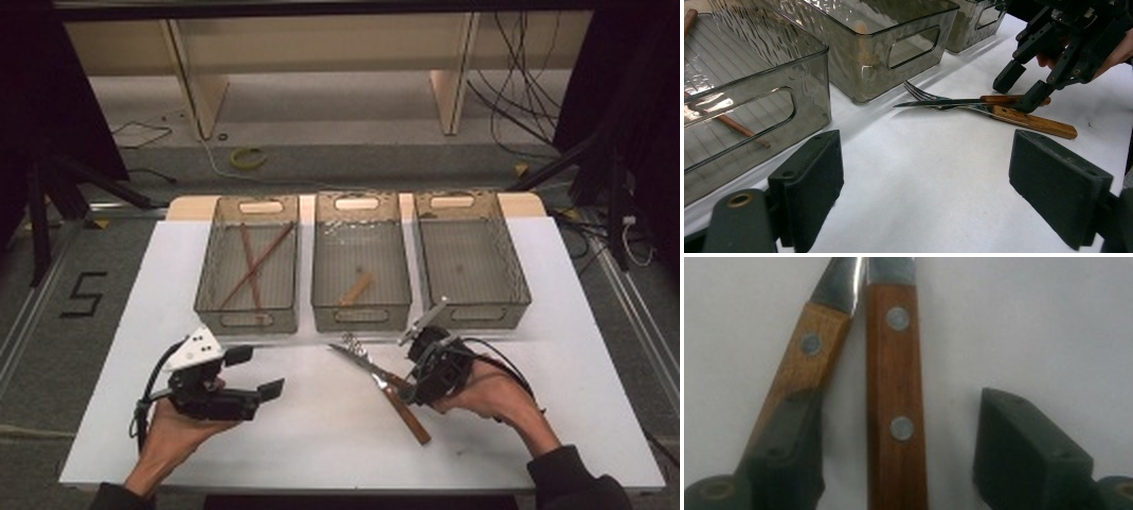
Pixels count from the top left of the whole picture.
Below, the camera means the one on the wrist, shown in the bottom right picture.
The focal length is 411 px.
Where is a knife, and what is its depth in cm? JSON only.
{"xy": [892, 410], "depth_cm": 10.1}
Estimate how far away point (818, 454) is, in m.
0.09
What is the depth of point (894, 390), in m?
0.10
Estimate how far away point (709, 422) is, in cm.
12.1
